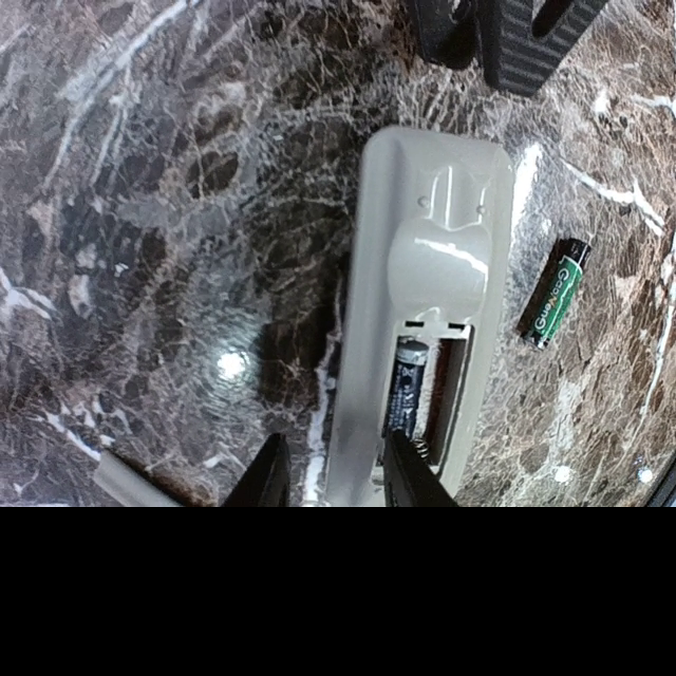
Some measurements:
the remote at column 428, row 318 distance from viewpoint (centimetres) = 9.7
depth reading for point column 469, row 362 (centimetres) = 9.7
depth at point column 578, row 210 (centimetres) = 11.8
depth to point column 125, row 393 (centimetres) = 11.9
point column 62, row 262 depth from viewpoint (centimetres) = 11.5
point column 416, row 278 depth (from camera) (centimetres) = 9.6
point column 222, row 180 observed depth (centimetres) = 11.4
